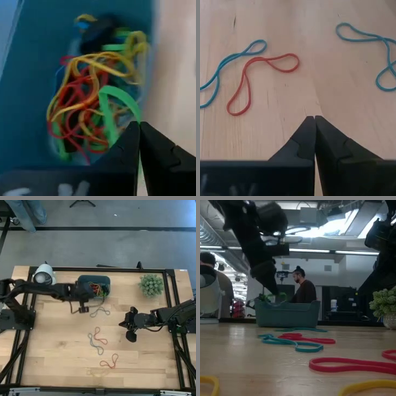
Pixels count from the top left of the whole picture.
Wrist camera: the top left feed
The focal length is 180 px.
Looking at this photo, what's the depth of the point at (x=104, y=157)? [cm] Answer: 6.4
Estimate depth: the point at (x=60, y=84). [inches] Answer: 9.4
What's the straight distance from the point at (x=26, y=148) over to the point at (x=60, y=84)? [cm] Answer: 8.8
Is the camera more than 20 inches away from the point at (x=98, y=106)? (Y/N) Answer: N
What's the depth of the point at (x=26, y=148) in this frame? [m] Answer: 0.213
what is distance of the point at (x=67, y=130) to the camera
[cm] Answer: 20.2
